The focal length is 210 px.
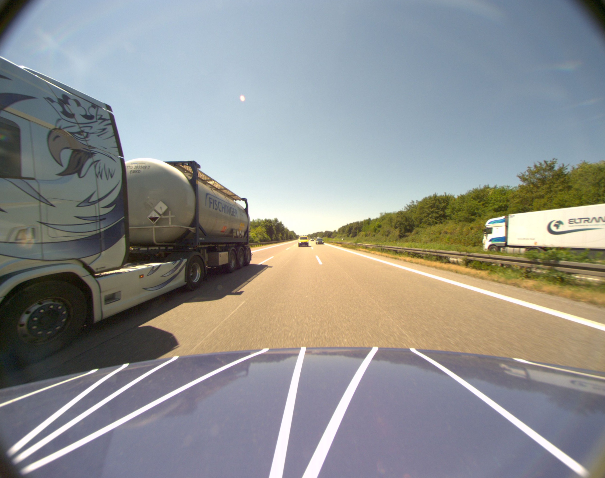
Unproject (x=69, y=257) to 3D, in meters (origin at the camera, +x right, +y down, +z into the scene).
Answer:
(-3.43, 0.23, 3.12)

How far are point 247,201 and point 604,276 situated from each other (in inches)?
521

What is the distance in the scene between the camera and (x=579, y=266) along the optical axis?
5.96 m

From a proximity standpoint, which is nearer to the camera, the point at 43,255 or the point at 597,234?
the point at 43,255

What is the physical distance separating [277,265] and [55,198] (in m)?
10.6

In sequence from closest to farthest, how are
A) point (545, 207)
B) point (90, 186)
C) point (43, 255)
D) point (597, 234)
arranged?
1. point (43, 255)
2. point (90, 186)
3. point (597, 234)
4. point (545, 207)

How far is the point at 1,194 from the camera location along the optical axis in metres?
2.43

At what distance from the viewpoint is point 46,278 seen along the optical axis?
2.89 meters

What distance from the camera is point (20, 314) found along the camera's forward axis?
2.54 m

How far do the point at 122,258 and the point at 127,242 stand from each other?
0.35m

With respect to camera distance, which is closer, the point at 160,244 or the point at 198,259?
the point at 160,244

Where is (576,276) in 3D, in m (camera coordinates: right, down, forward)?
(7.27, 0.93, 5.66)

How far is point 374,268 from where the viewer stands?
10985mm

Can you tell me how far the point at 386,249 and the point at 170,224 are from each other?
17491mm

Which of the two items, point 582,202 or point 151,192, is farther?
point 582,202

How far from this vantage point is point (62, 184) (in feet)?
10.2

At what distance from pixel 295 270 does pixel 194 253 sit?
16.4 ft

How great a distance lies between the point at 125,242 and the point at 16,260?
4.98 ft

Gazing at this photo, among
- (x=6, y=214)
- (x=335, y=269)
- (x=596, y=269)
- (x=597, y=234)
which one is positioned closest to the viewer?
(x=6, y=214)

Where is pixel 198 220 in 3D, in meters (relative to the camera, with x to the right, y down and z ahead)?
(-3.36, -0.67, 6.76)

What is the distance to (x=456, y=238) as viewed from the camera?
41544mm

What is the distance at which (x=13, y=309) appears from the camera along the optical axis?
2485mm

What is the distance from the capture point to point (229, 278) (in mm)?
9304
